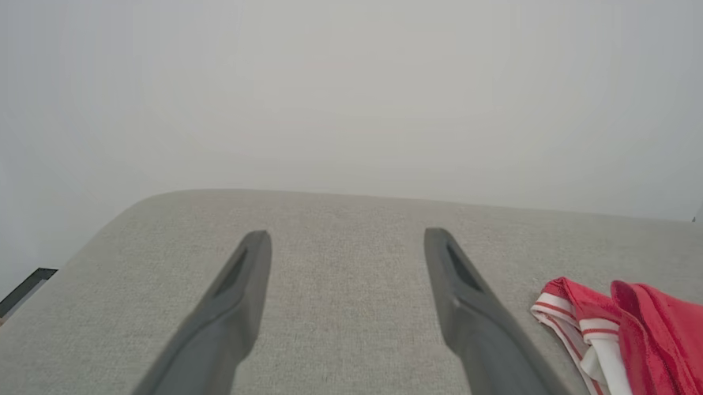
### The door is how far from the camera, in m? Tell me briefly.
This image doesn't seem to have a door in it.

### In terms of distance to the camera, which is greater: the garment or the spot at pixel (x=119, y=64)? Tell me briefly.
The spot at pixel (x=119, y=64) is deeper.

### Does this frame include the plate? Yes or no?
no

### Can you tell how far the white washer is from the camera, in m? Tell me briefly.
I can't find the white washer in this picture.

